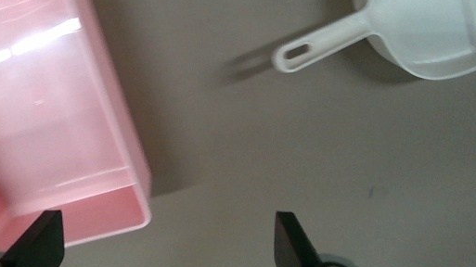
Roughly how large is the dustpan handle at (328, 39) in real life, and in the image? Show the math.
Physical size ≈ 12.0 cm
Edge pixels: (275, 64), (367, 22)
Apparent size = √((367 - 275)² + (64 - 22)²) = 101 px
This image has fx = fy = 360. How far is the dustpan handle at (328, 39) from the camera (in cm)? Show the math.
Depth = focal length · physical size / apparent size = 360 · 12.0 / 101 = 42.8 cm
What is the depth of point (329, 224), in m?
0.534
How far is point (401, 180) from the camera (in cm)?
51.9
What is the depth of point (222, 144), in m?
0.505
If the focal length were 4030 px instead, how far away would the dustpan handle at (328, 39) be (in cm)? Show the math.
Depth = focal length · physical size / apparent size = 4030 · 12.0 / 101 = 478.8 cm
